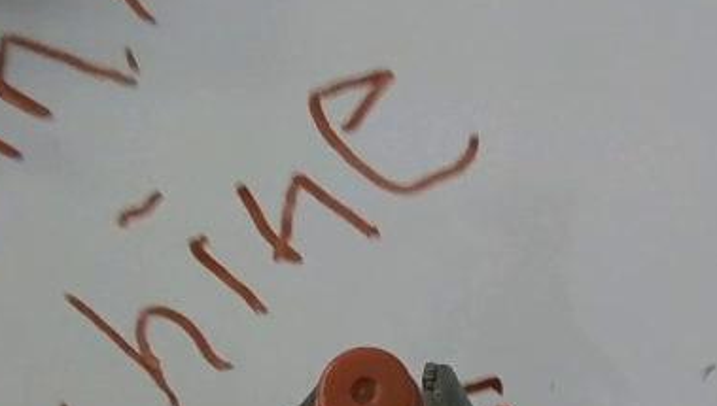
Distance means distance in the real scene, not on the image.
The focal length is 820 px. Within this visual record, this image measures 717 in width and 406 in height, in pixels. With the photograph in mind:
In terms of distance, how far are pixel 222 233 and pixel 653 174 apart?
0.126 metres

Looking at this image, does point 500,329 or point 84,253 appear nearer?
point 500,329

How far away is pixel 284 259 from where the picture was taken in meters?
0.244

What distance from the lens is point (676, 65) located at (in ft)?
0.735

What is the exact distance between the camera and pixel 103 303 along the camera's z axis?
253 mm

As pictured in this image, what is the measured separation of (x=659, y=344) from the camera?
0.729ft

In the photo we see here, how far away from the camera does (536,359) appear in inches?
8.97

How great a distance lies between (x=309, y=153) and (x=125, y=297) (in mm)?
71

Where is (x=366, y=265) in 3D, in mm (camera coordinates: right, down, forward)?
(2, 18, 239)

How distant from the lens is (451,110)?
0.236 meters

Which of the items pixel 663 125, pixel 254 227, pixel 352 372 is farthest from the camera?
pixel 254 227

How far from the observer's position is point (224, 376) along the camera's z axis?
245mm

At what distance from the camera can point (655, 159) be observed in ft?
0.736

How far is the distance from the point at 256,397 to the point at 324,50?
4.08 inches

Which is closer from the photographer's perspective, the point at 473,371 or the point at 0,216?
the point at 473,371

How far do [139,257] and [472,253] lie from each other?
10.0 cm

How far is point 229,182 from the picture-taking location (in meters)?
0.248

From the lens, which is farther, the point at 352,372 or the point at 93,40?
the point at 93,40

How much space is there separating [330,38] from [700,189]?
113 mm

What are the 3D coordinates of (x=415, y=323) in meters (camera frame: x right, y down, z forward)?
(0.017, 0.035, 0.235)

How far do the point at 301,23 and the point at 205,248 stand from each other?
7.2 cm

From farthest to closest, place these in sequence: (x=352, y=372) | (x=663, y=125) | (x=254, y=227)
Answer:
(x=254, y=227)
(x=663, y=125)
(x=352, y=372)

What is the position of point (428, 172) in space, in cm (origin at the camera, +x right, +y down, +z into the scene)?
(2.0, -0.8, 23.6)
